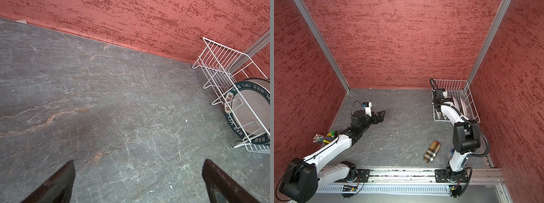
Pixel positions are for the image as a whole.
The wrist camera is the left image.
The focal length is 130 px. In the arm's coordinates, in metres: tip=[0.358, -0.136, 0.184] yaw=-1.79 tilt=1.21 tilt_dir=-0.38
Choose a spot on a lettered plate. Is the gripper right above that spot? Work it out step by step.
Lettered plate: at (261, 100)
Spot straight below the gripper: (97, 194)
Error right in the image ≈ 0.390 m
Error up in the image ≈ 0.196 m
Image right, in the arm's axes = (cos(yaw), sin(yaw)) = (cos(-1.79), sin(-1.79)) = (-0.217, -0.976)
Image up, in the arm's axes = (-sin(yaw), cos(yaw)) = (0.976, -0.217)
Move = error right * image right + error up * image up = 0.390 * (-0.217, -0.976) + 0.196 * (0.976, -0.217) = (0.107, -0.423) m
New position = tip + move = (0.358, -0.136) + (0.107, -0.423) = (0.465, -0.559) m
Distance to move = sqrt(0.107^2 + (-0.423)^2) = 0.436 m
Lined up (within 0.02 m)? 0.436 >= 0.02, so no
